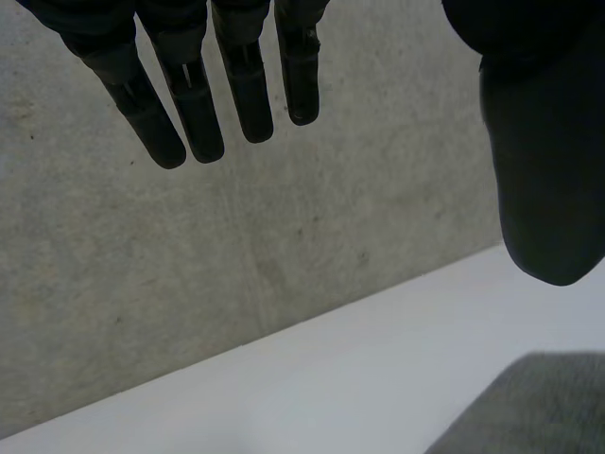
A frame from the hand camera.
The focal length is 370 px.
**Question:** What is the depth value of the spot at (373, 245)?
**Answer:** ~71cm

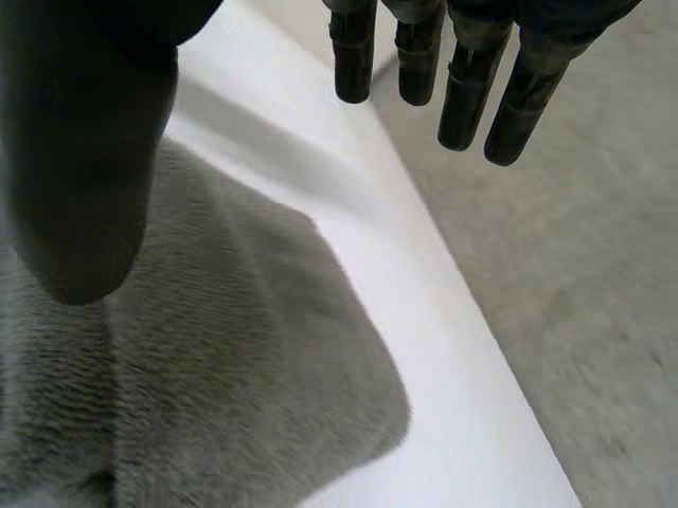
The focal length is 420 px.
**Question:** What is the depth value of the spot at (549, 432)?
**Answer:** ~56cm

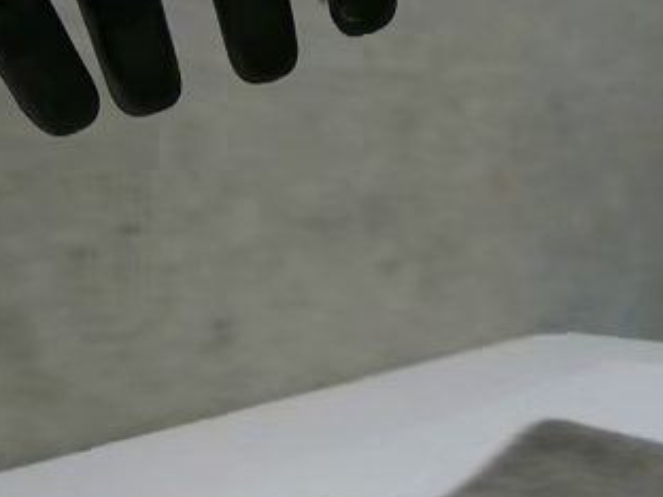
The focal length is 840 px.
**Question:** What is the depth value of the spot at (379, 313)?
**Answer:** ~83cm

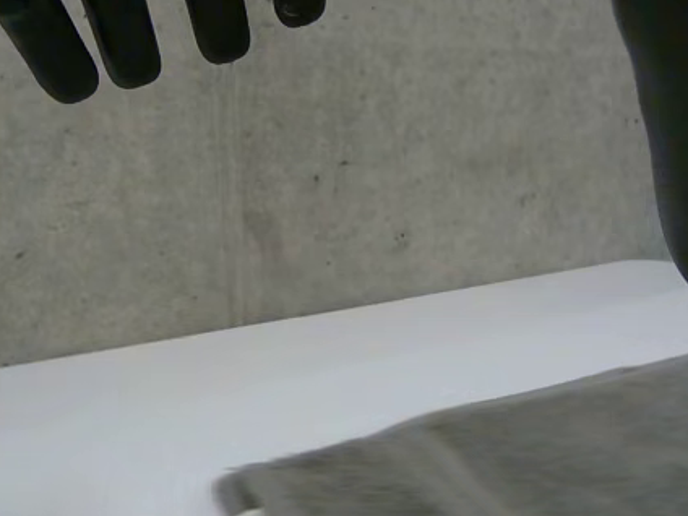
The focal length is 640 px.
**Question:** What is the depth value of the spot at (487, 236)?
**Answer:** ~84cm

